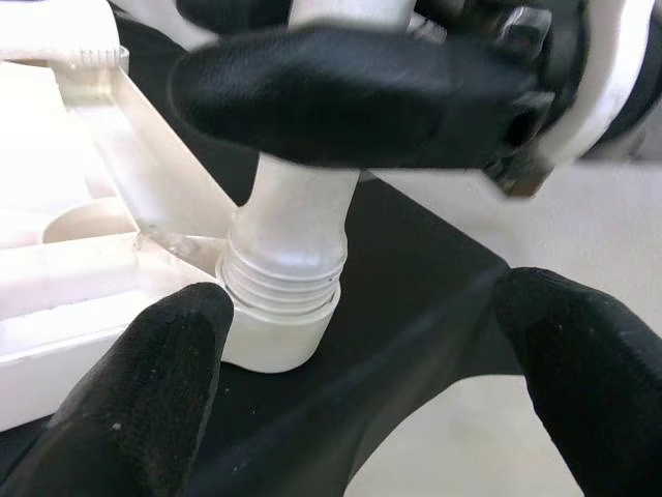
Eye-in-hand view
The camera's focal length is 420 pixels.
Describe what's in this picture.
A close-up of a white plastic tube standing in the round corner of a white frame on a black surface, with black mechanical fingers around the tube and two dark fuzzy fingertips at the lower edges.
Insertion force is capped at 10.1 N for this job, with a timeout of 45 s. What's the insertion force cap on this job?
The insertion force cap is 10.1 N.
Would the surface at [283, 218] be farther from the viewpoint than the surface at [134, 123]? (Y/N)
N.
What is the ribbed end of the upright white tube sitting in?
The round corner of the white plastic frame.
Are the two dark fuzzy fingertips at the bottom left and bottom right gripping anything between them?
No, they're spread apart and not gripping anything between them.
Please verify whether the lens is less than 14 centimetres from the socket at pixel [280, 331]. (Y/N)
N.
